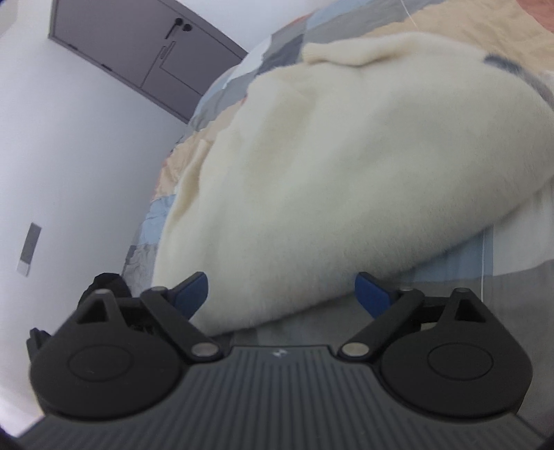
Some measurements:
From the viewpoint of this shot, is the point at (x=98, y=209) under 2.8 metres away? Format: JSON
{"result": true}
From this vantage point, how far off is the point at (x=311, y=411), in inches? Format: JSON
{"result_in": 1.6}
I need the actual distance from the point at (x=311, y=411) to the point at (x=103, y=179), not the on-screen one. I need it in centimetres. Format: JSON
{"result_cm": 197.9}
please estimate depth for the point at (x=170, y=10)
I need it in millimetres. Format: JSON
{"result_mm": 1028}
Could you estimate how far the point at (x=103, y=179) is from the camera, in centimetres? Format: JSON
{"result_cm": 150.8}
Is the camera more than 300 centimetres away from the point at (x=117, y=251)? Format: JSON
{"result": false}
